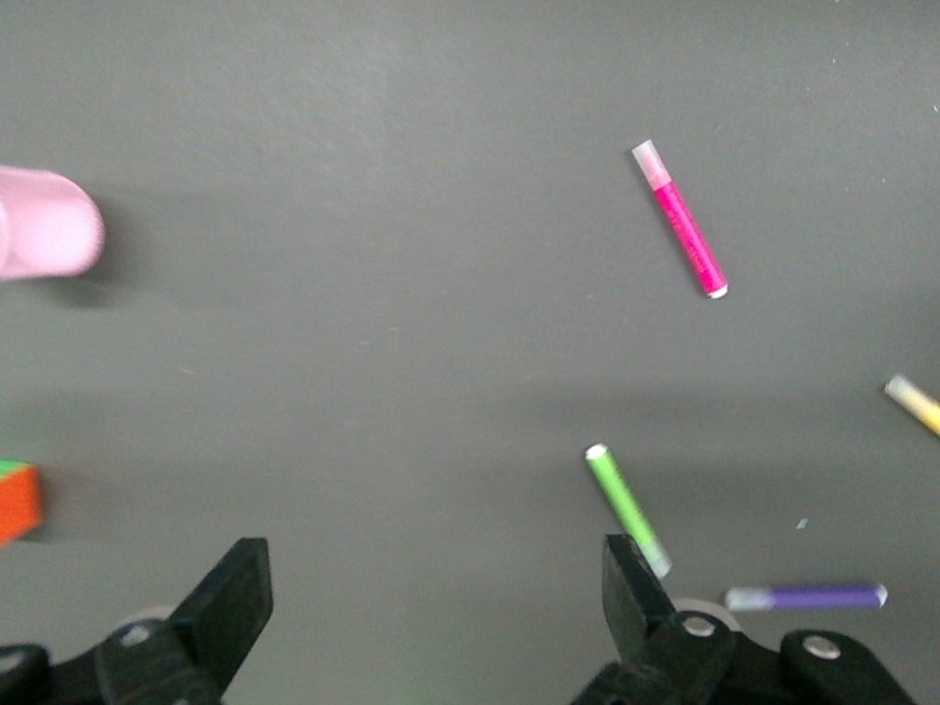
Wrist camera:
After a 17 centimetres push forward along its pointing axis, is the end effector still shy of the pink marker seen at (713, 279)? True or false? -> true
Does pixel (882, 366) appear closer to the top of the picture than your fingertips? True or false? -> True.
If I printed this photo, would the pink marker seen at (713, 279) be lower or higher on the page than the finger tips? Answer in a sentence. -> In the photo, the pink marker seen at (713, 279) appears higher than the finger tips.
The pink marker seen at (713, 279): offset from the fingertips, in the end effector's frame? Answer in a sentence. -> The hand-frame displacement from the fingertips to the pink marker seen at (713, 279) is 7.7 inches right, 3.9 inches up and 11.4 inches forward.
